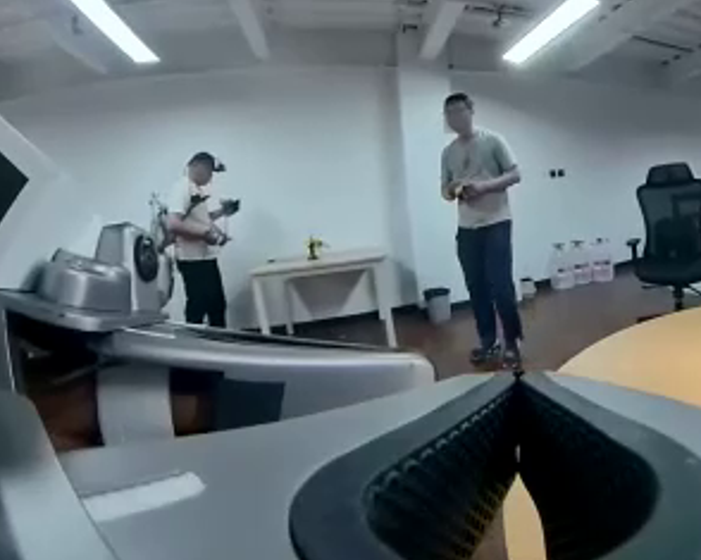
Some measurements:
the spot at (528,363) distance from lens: 7 ft
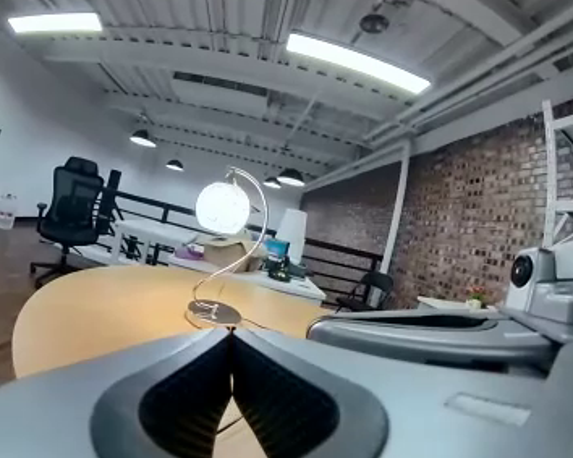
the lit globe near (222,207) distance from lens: 2 ft
